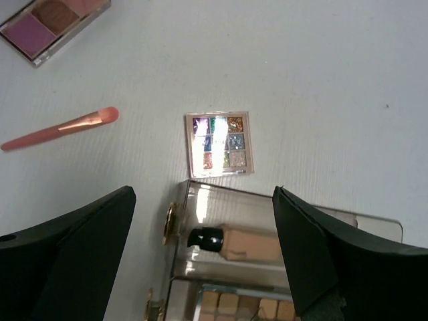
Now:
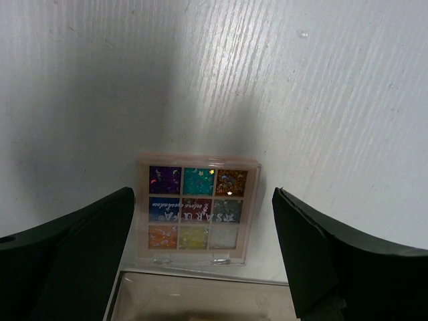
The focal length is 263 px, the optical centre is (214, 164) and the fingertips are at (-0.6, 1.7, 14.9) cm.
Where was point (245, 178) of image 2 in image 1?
[242, 122]
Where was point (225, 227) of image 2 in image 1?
[238, 151]
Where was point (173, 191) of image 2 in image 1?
[206, 132]
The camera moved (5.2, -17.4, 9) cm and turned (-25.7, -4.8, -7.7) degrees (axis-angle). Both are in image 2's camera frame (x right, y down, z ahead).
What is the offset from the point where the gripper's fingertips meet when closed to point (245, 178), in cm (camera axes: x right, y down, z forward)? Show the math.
In image 1: (242, 122)
Lens distortion: small
With the camera's turn undone = (242, 122) rotated by (25.7, 4.8, 7.7) degrees = (289, -13)
Shift in y = -13 - 178 = -191 px
Pixels from centre = -13 - 164 = -177 px
Depth = (focal length · move down - pixels from centre · move ahead) / shift = (263 · (-17.4) - (-177) · 9) / (-191) = (-4576.2 - (-1593)) / (-191) = -2983.2 / (-191) = 15.6 cm
Right of the camera = (x - centre x) · depth / focal length = (245 - 214) · 15.6 / 263 = 1.8 cm
Down from the camera = (y - centre y) · depth / focal length = (178 - 164) · 15.6 / 263 = 0.8 cm
Offset = (right, down, depth) - fingertips = (1.8, 0.8, 15.6) - (-0.6, 1.7, 14.9) = (2.4, -0.9, 0.7) cm
Would closing now pinch that exact spot? maybe
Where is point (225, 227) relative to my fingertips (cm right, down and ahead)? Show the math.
In image 1: (238, 151)
Lens distortion: small
With the camera's turn undone = (238, 151) rotated by (25.7, 4.8, 7.7) degrees = (276, 26)
Shift in y = 26 - 227 = -201 px
Pixels from centre = 26 - 164 = -138 px
Depth = (focal length · move down - pixels from centre · move ahead) / shift = (263 · (-17.4) - (-138) · 9) / (-201) = (-4576.2 - (-1242)) / (-201) = -3334.2 / (-201) = 16.6 cm
Right of the camera = (x - centre x) · depth / focal length = (225 - 214) · 16.6 / 263 = 0.7 cm
Down from the camera = (y - centre y) · depth / focal length = (227 - 164) · 16.6 / 263 = 4.0 cm
Offset = (right, down, depth) - fingertips = (0.7, 4.0, 16.6) - (-0.6, 1.7, 14.9) = (1.3, 2.3, 1.7) cm
Would closing now pinch that exact spot? no
